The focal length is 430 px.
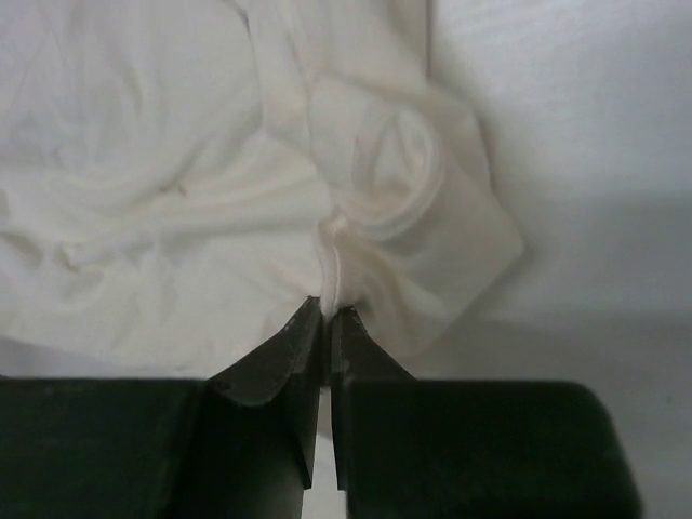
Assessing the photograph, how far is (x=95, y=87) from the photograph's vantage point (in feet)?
0.811

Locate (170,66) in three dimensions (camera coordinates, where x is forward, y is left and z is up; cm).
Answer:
(21.4, 9.0, 10.2)

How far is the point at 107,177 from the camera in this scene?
271 millimetres

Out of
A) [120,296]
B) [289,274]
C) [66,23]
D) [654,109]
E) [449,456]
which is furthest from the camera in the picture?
[120,296]

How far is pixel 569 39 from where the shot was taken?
0.405 ft

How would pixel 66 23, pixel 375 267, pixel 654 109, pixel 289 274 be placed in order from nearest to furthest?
1. pixel 654 109
2. pixel 375 267
3. pixel 289 274
4. pixel 66 23

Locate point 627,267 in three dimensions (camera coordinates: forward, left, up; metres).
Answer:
(0.132, -0.088, -0.001)

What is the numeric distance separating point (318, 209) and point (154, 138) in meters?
0.118

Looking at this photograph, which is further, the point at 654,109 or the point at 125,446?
the point at 654,109

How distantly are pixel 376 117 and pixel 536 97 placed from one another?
0.053 meters

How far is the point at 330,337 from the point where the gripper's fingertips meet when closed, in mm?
21

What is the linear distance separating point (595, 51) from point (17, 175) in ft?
1.300

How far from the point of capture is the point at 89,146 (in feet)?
0.890

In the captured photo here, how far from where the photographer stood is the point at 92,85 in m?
0.249

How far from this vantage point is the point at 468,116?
13.9 cm

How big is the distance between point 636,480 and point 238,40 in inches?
9.24

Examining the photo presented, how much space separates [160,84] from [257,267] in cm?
10.9

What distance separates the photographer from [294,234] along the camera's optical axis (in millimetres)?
202

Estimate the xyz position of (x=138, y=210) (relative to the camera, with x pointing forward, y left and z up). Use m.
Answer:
(0.263, 0.129, 0.035)

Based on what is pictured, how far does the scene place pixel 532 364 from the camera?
6.12 inches

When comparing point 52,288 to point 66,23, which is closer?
point 66,23

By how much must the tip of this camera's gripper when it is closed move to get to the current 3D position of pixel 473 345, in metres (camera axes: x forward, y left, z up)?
(0.015, -0.056, -0.014)

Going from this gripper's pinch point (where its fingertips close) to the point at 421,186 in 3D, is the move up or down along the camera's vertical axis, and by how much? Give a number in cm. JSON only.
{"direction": "up", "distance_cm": 4.4}

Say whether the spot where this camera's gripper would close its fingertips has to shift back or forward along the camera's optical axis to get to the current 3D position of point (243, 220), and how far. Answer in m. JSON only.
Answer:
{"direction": "forward", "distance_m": 0.065}

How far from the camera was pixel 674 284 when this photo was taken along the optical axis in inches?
4.97

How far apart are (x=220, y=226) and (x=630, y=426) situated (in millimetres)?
200

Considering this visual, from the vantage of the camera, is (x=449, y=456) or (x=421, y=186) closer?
(x=449, y=456)
